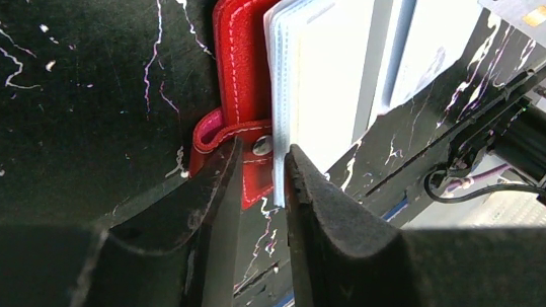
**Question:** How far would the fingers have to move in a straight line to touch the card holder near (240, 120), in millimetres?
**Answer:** 15

